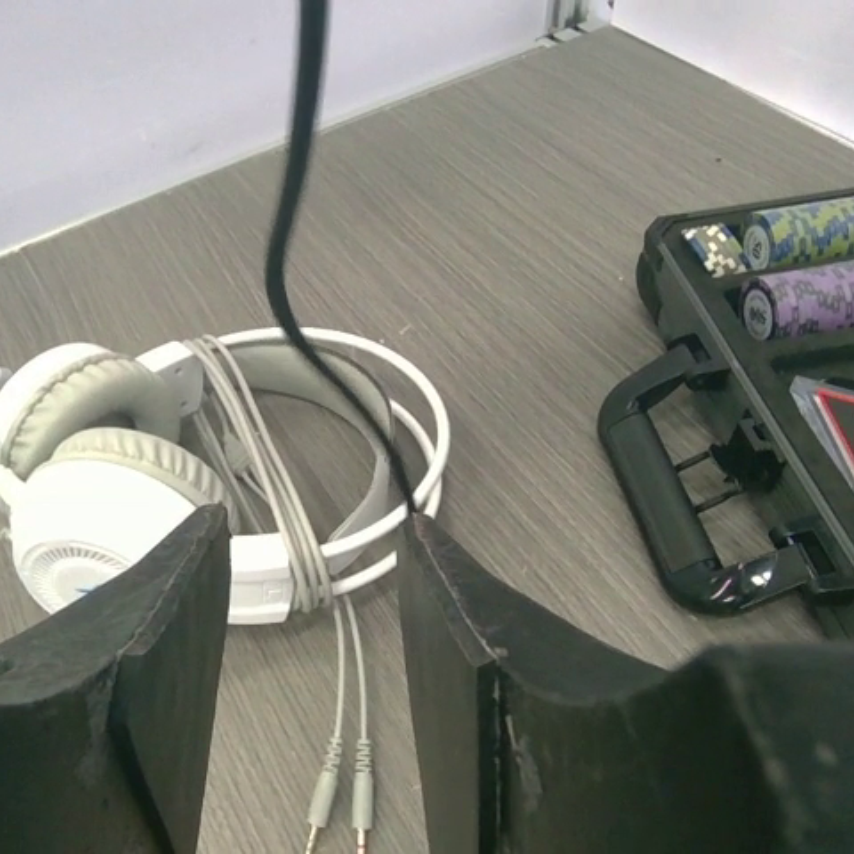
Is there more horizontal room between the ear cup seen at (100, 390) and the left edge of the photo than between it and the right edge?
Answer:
no
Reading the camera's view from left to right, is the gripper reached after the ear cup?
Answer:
yes
